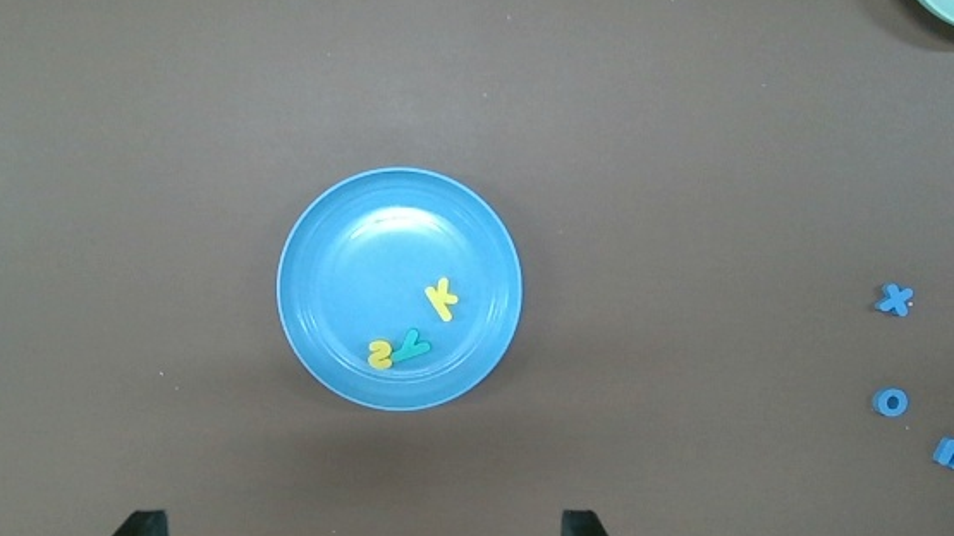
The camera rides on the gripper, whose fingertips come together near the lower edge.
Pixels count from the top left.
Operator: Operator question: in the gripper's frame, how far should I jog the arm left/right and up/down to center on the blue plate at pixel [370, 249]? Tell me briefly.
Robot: You'd move 0.9 inches left and 1.9 inches up.
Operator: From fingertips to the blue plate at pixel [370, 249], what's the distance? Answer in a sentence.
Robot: The blue plate at pixel [370, 249] lies roughly 15.7 inches from the fingertips.
